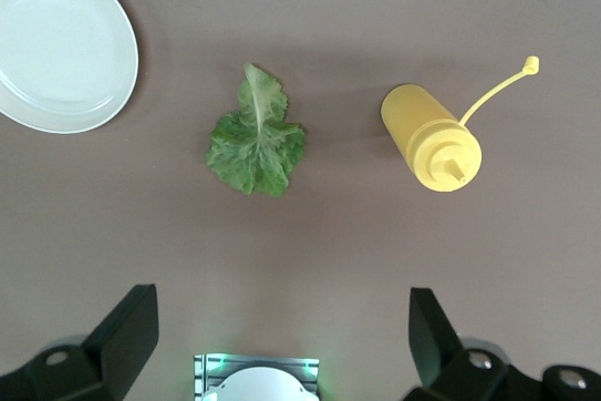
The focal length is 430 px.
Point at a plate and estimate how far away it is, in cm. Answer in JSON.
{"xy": [49, 52], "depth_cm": 49.2}
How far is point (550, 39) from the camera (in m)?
0.512
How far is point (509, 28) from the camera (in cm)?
50.6
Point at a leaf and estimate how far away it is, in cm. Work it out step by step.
Position in the image: (255, 151)
Endpoints: (235, 187), (283, 93)
Size in pixels = sqrt((283 - 235)**2 + (187 - 93)**2) = 106 px
Actual size ~ 13.7 cm
Distance = focal length * actual size / size in pixels = 430 * 13.7 / 106 = 55.6 cm
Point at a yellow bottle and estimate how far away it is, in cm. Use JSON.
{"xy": [437, 145], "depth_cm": 37.4}
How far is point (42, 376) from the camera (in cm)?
9.7
